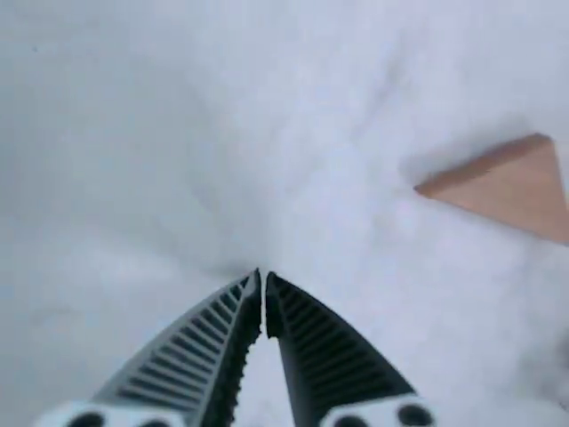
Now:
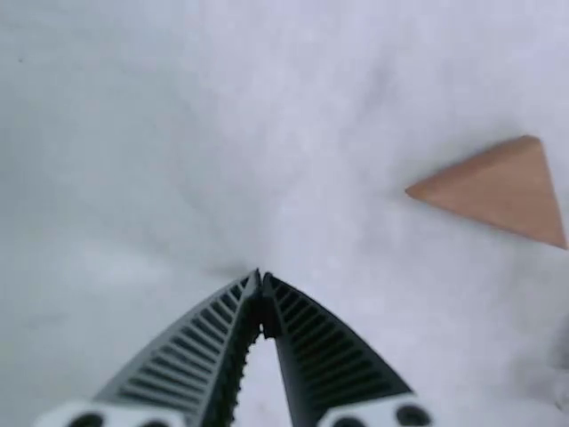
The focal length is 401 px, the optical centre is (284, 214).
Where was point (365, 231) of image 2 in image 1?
[374, 229]
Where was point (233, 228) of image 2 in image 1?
[242, 224]
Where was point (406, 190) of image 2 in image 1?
[416, 188]
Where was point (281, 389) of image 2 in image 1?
[287, 386]
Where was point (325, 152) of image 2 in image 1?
[336, 149]
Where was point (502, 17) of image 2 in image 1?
[515, 15]
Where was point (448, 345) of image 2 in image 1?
[455, 344]
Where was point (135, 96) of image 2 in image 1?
[147, 91]
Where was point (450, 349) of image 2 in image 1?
[457, 347]
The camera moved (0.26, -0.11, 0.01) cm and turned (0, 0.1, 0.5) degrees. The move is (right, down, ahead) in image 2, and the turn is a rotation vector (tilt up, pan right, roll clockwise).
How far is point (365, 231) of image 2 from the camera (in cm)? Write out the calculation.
Same point in image 1: (374, 229)
Lens distortion: small
Without the rotation = (374, 229) rotated by (0, -0.1, -0.5) degrees = (373, 228)
Shift in x = 373 - 365 = 8 px, too small to triangulate
Depth by eye: about 12.0 cm
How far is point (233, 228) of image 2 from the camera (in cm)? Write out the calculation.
Same point in image 1: (242, 224)
Lens distortion: small
Without the rotation = (242, 224) rotated by (0, -0.1, -0.5) degrees = (241, 224)
Shift in x = 241 - 233 = 8 px, too small to triangulate
Depth by eye: about 12.0 cm
